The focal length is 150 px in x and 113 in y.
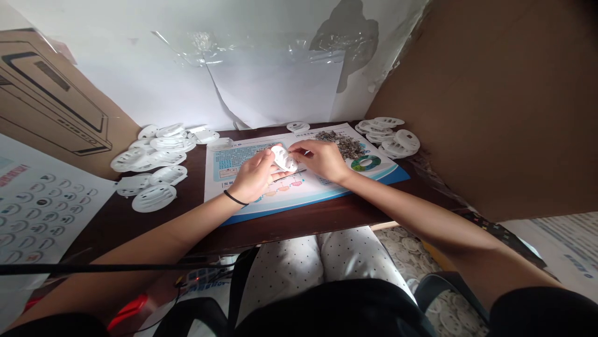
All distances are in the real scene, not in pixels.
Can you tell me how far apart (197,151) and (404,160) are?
521mm

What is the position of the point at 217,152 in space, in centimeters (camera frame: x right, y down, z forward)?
(-20.5, -5.6, 37.7)

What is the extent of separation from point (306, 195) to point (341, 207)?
71mm

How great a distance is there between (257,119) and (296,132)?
127 mm

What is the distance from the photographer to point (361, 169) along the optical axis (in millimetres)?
342

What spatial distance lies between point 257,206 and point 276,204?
0.034m

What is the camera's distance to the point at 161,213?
26.0cm

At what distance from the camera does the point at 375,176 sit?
12.65 inches

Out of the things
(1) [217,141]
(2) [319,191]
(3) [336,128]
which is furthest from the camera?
(3) [336,128]

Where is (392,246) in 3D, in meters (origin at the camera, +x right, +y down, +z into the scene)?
(0.473, 0.515, 0.751)

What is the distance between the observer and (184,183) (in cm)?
31.7

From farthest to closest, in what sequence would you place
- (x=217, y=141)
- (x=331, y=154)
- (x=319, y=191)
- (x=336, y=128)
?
(x=336, y=128) > (x=217, y=141) > (x=319, y=191) > (x=331, y=154)

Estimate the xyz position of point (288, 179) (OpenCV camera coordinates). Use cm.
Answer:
(-2.2, 3.0, 31.8)

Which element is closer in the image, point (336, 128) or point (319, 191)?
point (319, 191)

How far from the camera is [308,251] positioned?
38.9 centimetres

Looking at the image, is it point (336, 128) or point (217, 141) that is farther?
point (336, 128)

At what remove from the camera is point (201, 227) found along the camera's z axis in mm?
208

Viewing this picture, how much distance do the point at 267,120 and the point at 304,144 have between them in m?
0.261

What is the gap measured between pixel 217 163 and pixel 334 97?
1.250ft

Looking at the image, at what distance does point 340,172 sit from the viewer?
0.244 m

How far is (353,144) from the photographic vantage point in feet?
1.311

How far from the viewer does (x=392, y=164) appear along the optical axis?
0.347 m
